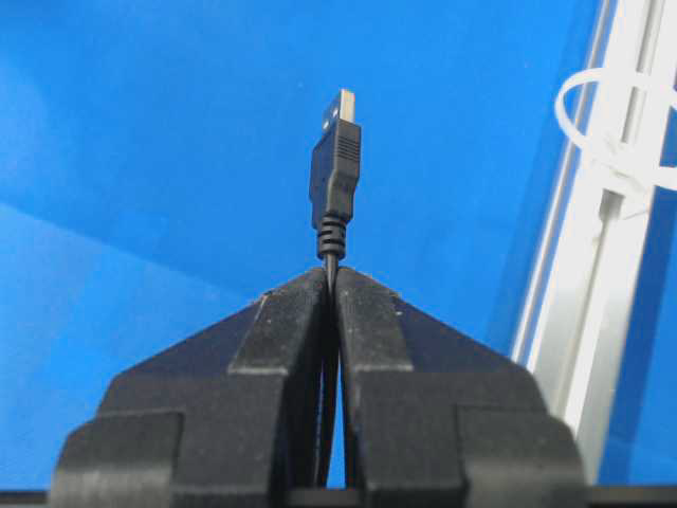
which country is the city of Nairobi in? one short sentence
Nairobi is in Kenya.
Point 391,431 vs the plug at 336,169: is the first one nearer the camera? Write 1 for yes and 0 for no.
1
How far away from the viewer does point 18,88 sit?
0.278 metres from the camera.
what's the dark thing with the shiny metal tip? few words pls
A USB plug
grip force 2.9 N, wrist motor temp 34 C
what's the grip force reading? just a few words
2.9 N
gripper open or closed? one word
Closed
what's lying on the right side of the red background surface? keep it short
The surface is blue, not red; a pale rail with a white loop
